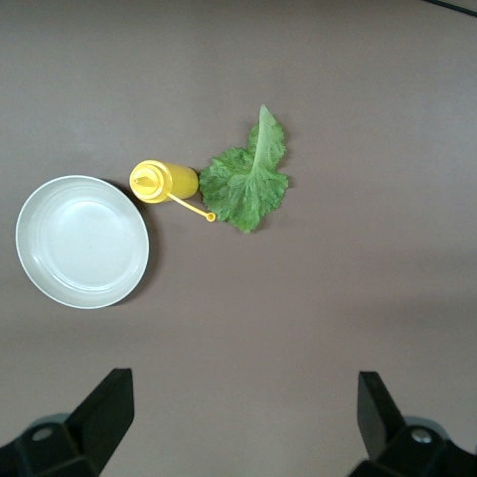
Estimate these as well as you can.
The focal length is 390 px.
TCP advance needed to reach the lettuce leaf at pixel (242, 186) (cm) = 39.6
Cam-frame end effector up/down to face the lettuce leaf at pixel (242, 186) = up
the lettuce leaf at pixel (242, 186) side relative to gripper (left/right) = left
